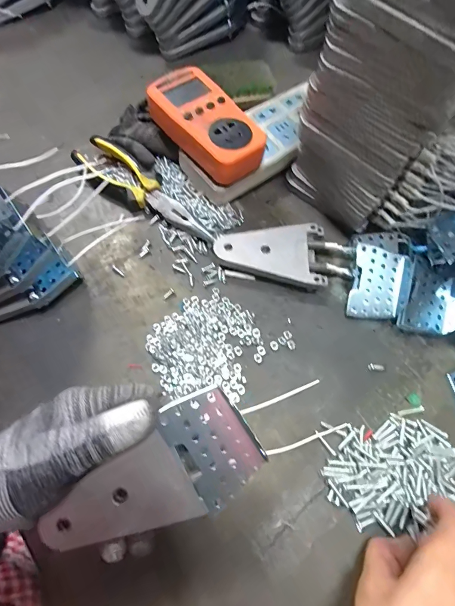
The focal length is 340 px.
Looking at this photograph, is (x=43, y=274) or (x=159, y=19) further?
(x=159, y=19)

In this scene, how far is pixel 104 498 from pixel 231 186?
11.51 inches

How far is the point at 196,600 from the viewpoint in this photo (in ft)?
0.786

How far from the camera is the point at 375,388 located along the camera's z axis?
0.305 meters

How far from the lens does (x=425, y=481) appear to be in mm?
269

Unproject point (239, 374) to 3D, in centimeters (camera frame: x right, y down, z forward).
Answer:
(1.1, 6.3, 30.6)

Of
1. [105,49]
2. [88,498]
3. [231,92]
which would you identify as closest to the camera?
[88,498]

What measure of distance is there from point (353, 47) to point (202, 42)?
1.136 ft

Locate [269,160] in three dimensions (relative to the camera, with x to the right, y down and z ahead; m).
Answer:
(0.045, -0.153, 0.370)

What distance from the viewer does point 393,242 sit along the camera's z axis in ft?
1.154

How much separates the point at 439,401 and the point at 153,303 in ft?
0.905

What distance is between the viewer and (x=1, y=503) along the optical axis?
18.3cm

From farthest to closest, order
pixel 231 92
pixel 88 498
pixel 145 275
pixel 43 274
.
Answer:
pixel 231 92 → pixel 145 275 → pixel 43 274 → pixel 88 498

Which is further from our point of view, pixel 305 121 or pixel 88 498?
pixel 305 121

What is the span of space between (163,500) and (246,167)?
0.292 meters

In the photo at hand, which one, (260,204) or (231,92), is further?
(231,92)

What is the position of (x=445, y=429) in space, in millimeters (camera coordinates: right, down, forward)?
(187, 108, 296)

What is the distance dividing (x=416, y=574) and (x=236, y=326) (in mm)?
209

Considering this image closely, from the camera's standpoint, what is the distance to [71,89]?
2.074 ft

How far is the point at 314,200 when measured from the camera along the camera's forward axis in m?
0.377

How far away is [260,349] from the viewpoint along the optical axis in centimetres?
31.5

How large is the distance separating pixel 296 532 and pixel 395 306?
0.212 meters

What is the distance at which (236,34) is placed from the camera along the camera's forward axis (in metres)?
0.530
